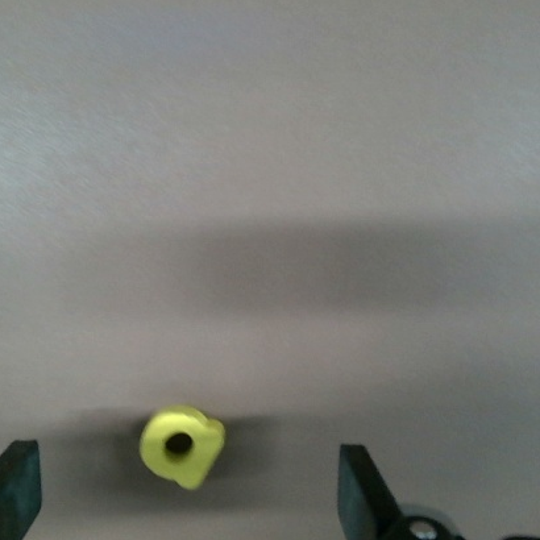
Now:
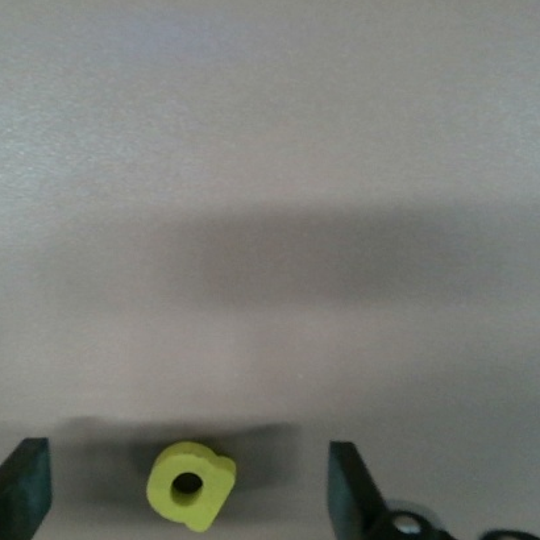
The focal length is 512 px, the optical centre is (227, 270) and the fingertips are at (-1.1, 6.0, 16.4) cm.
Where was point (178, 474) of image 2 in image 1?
[171, 434]
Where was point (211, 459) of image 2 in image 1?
[201, 419]
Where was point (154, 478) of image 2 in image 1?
[147, 437]
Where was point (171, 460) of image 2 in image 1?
[164, 420]
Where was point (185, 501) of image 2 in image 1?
[176, 459]
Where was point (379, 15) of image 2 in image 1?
[361, 9]
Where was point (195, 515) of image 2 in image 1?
[186, 473]
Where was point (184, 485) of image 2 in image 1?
[176, 446]
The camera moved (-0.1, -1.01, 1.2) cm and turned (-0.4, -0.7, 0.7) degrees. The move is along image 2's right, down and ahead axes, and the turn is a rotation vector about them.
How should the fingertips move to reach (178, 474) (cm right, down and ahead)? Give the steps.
Match in image 1: (171, 434)
Lens distortion: small
With the camera's turn undone = (171, 434) rotated by (0.4, 0.7, -0.7) degrees = (179, 430)
Shift in y = 430 - 474 = -44 px
Pixels from centre = 430 - 270 = 160 px
Depth = (focal length * move down - pixels from centre * move ahead) / shift = (512 * (-1.01) - 160 * 1.2) / (-44) = (-517.12 - 192) / (-44) = -709.12 / (-44) = 16.1 cm
Right of the camera = (x - centre x) * depth / focal length = (178 - 227) * 16.1 / 512 = -1.5 cm
Down from the camera = (y - centre y) * depth / focal length = (474 - 270) * 16.1 / 512 = 6.4 cm
From the fingertips = (right, down, depth) - fingertips = (-1.5, 6.4, 16.1) - (-1.1, 6.0, 16.4) = (-0.4, 0.4, -0.3) cm
Between the fingers? yes
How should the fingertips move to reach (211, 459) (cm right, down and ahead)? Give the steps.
Match in image 1: (201, 419)
Lens distortion: small
With the camera's turn undone = (201, 419) rotated by (0.4, 0.7, -0.7) degrees = (209, 415)
Shift in y = 415 - 459 = -44 px
Pixels from centre = 415 - 270 = 145 px
Depth = (focal length * move down - pixels from centre * move ahead) / shift = (512 * (-1.01) - 145 * 1.2) / (-44) = (-517.12 - 174) / (-44) = -691.12 / (-44) = 15.7 cm
Right of the camera = (x - centre x) * depth / focal length = (211 - 227) * 15.7 / 512 = -0.5 cm
Down from the camera = (y - centre y) * depth / focal length = (459 - 270) * 15.7 / 512 = 5.8 cm
From the fingertips = (right, down, depth) - fingertips = (-0.5, 5.8, 15.7) - (-1.1, 6.0, 16.4) = (0.6, -0.2, -0.7) cm
Between the fingers? yes
